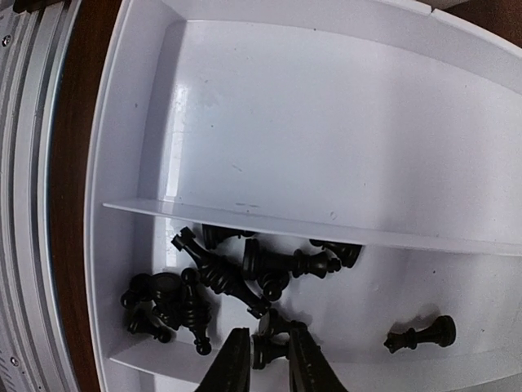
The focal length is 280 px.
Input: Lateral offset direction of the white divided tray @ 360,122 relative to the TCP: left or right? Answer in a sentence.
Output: In this image, the white divided tray @ 360,122 sits on the gripper's right.
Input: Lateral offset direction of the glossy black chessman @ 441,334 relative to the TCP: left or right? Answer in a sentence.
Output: In this image, the glossy black chessman @ 441,334 sits on the gripper's right.
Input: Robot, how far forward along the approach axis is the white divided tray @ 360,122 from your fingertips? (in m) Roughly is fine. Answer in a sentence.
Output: Along the gripper's pointing direction, the white divided tray @ 360,122 lies ahead of the fingertips by 0.07 metres.
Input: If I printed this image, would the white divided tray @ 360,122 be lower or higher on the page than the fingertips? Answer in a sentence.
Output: In the image, the white divided tray @ 360,122 appears higher than the fingertips.
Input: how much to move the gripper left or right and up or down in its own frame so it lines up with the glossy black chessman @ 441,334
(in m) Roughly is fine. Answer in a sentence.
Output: To center the glossy black chessman @ 441,334 on the tool axis, the gripper moves 0.10 metres to the right and 0.03 metres down.
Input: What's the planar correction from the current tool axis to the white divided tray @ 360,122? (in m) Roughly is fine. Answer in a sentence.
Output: The alignment correction needed for the white divided tray @ 360,122 in the gripper's own frame is 0.04 metres to the right and 0.07 metres up.
